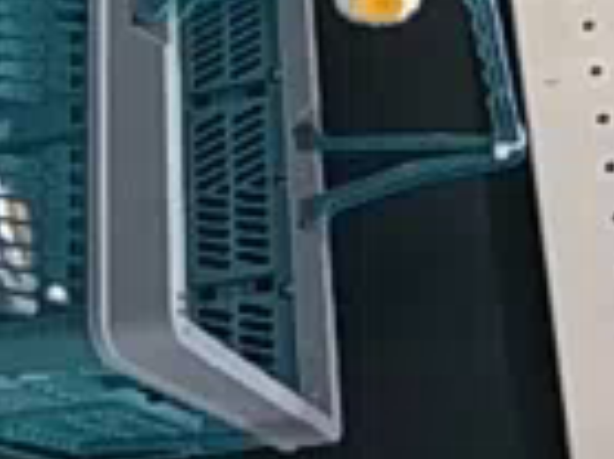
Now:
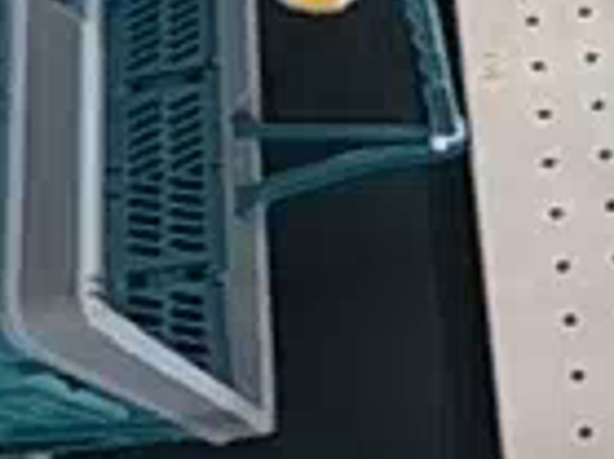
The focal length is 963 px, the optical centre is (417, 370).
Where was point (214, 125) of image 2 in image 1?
[276, 138]
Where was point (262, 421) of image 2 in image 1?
[331, 428]
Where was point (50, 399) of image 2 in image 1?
[130, 412]
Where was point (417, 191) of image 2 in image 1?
[474, 198]
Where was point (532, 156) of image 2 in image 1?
[593, 160]
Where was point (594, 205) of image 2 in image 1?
out of view
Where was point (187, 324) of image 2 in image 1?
[256, 335]
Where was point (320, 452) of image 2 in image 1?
out of view
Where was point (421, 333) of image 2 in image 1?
[485, 339]
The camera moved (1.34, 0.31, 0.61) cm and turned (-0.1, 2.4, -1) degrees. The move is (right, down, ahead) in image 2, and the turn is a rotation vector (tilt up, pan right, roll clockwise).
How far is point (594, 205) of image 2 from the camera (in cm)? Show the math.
Same point in image 1: out of view, so can't triangulate
Depth ~ 49.8 cm
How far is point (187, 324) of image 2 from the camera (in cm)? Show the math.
Same point in image 1: (256, 335)
Lens distortion: small
Without the rotation = (256, 335) rotated by (0.1, -2.4, 1) degrees = (215, 330)
Shift in x = 215 - 187 = 28 px
Pixels from centre = 215 - 417 = -202 px
Depth = (focal length * move right - pixels from centre * move ahead) / shift = (963 * 1.34 - (-202) * 0.61) / 28 = (1290.42 - (-123.22)) / 28 = 1413.64 / 28 = 50.5 cm
